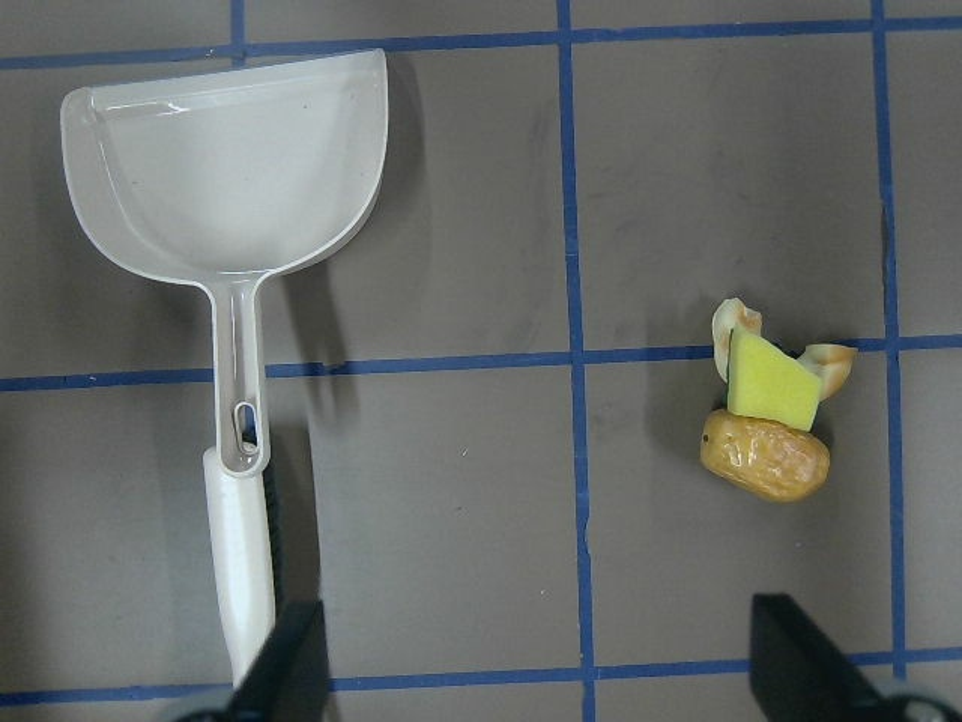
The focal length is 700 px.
What lateral offset do the fingertips have to make up to be aligned with the handle at 235,500 in centimetres? Roughly is fine.
=> left 18
Would moving the gripper 66 cm in its pointing direction leave it still before the handle at 235,500?
=> Nope
